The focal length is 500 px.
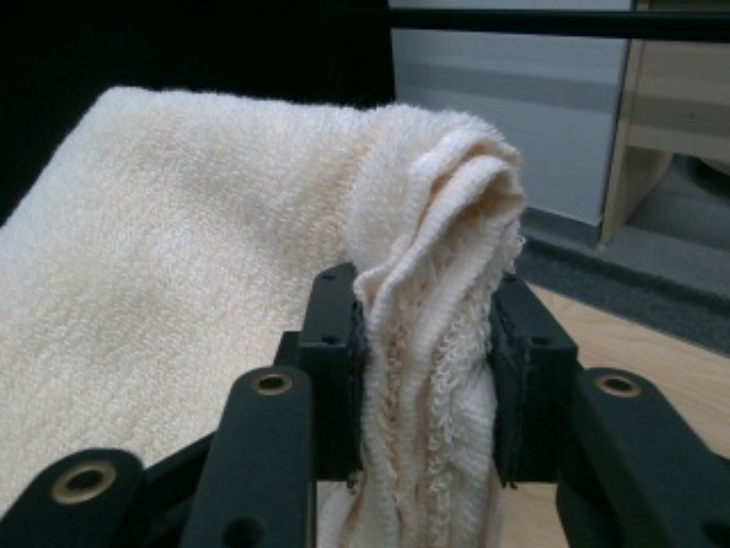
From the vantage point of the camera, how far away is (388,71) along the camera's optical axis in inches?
55.44

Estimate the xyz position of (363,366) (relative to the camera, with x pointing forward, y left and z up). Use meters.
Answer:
(0.083, 0.000, -0.016)

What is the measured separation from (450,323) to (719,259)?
5.042 feet

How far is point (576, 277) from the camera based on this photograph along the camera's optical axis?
53.96 inches

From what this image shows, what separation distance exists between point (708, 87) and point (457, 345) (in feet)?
4.257

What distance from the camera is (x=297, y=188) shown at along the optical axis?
0.105m

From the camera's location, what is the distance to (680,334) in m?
1.159

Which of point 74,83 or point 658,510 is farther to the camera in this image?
point 74,83

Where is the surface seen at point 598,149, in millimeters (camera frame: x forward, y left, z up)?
(1286, -613, 326)

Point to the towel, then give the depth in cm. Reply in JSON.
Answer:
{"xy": [117, 318], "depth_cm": 11.7}

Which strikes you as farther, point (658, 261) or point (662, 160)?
point (662, 160)

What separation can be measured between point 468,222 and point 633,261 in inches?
57.42

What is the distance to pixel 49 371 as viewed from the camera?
0.110 m

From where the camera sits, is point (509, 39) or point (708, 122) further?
point (509, 39)

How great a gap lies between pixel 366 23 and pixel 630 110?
0.700 metres

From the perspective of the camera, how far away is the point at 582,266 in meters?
1.400

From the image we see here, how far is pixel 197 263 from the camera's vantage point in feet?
0.396

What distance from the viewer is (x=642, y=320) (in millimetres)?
1213
